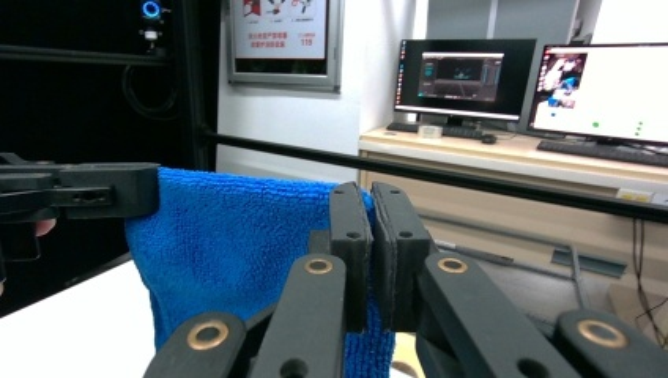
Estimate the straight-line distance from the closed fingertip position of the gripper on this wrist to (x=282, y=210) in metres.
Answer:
0.055

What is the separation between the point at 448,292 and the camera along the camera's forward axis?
6.1 centimetres

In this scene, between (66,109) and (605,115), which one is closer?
(66,109)

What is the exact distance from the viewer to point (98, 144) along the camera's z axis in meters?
1.339

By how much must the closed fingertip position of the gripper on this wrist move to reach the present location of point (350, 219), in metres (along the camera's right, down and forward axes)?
(-0.005, 0.001, -0.026)

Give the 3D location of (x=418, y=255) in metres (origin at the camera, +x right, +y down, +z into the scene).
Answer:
(0.019, 0.015, 0.076)

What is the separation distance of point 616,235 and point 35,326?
1562 mm

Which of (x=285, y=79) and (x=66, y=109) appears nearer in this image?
(x=66, y=109)

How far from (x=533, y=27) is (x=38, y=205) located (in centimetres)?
196.5

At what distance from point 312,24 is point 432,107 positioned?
0.716 metres

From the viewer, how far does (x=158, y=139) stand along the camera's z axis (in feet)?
5.109

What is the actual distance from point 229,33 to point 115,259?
118.3 cm

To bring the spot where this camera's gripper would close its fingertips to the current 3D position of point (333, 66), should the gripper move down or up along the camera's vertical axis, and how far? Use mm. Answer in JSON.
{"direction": "up", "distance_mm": 523}

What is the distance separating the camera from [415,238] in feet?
0.246

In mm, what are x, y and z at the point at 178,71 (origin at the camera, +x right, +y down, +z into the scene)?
(-663, -503, 1463)

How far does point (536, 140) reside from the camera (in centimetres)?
151.4

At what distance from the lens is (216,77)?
4.908ft

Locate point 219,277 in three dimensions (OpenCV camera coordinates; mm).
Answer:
(-59, 46, 176)

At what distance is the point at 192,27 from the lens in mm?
1412

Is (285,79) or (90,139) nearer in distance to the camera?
(90,139)

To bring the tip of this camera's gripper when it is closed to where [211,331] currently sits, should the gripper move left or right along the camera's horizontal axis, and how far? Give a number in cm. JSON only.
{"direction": "left", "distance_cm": 2.9}

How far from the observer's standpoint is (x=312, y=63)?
4.917 ft

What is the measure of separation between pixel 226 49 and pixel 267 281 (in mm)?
1752

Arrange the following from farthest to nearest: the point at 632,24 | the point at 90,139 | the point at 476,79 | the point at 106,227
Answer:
the point at 632,24 → the point at 476,79 → the point at 106,227 → the point at 90,139

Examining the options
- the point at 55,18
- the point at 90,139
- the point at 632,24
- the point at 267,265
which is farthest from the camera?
the point at 632,24

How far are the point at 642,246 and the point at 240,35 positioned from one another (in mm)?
1802

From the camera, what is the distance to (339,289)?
6.3cm
